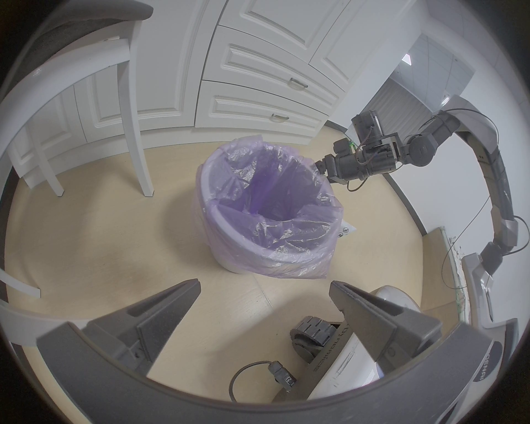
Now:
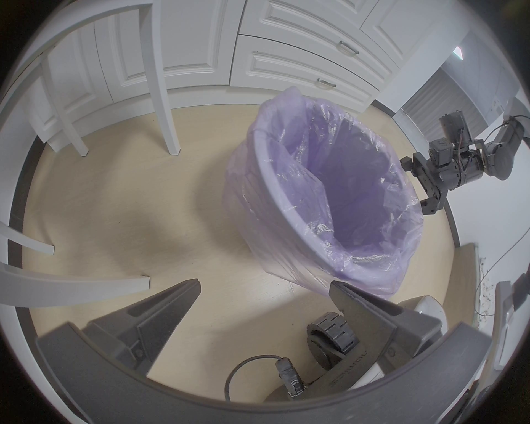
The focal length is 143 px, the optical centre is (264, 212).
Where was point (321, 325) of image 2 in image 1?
[300, 328]
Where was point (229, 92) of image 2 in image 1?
[194, 132]
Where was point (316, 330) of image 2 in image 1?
[297, 333]
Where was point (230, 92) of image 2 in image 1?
[195, 132]
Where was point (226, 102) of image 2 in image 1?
[192, 141]
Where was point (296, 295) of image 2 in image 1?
[274, 308]
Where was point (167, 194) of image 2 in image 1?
[146, 234]
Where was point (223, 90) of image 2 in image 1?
[189, 131]
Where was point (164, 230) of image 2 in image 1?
[148, 268]
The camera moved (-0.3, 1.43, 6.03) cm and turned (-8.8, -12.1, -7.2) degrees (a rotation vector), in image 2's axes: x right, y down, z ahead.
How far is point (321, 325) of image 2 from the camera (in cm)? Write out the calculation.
In image 1: (300, 328)
Lens distortion: too large to triangulate
Depth by eye ≈ 21.4 cm
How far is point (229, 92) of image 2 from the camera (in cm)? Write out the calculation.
In image 1: (194, 132)
Lens distortion: too large to triangulate
Depth by eye ≈ 41.6 cm
